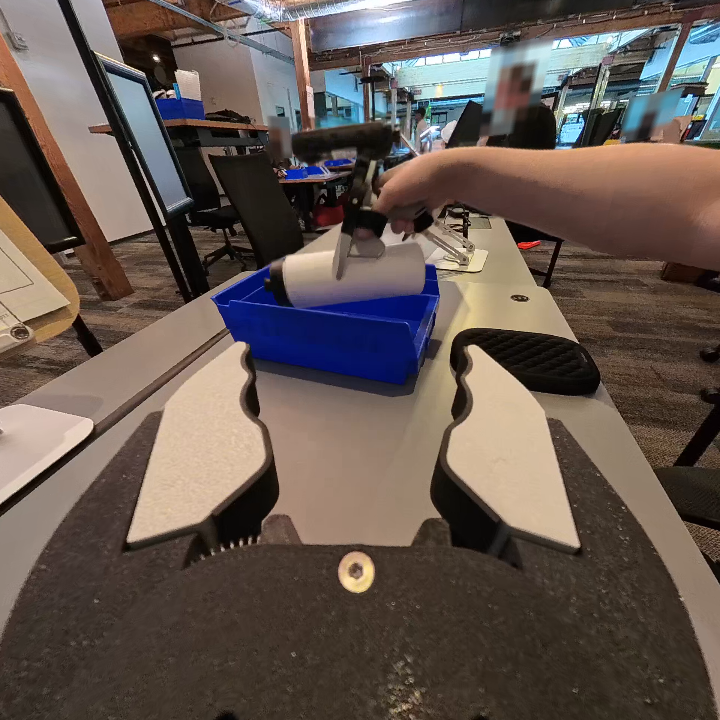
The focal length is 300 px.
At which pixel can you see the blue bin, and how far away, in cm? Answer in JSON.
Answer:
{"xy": [331, 331], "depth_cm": 38.0}

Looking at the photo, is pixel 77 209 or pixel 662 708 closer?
pixel 662 708

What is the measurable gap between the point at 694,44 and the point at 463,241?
7430mm

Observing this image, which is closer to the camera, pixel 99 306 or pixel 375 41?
pixel 99 306

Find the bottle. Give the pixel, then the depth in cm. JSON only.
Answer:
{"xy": [319, 282], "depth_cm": 39.6}

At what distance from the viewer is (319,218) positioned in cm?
454.2

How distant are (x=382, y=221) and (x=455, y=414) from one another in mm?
315

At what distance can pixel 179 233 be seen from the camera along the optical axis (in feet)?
7.327

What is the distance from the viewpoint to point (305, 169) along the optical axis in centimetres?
397.7

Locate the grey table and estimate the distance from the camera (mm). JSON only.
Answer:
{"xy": [350, 459], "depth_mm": 312}

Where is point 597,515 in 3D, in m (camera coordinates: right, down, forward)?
(0.049, 0.032, 0.063)

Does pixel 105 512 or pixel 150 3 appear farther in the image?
pixel 150 3

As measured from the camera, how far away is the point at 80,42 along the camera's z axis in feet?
4.144

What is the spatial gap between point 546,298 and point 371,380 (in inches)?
17.23

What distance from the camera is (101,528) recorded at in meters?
0.058

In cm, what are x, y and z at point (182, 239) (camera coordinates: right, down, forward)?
(-133.3, -90.4, 227.2)

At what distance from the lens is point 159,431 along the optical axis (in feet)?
0.260

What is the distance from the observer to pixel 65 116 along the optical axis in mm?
3542

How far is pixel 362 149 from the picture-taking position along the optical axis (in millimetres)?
360
